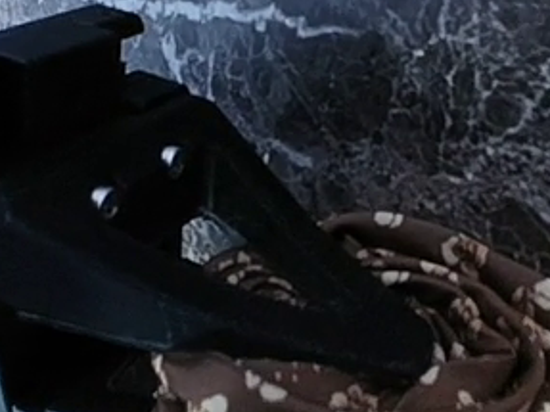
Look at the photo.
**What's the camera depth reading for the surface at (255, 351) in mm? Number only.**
106

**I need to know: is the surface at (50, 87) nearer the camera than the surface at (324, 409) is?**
No.

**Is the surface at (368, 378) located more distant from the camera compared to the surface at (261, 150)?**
No.

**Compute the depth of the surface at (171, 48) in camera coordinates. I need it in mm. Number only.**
210

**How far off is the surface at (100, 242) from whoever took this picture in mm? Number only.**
111

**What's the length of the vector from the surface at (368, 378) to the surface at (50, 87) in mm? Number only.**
80

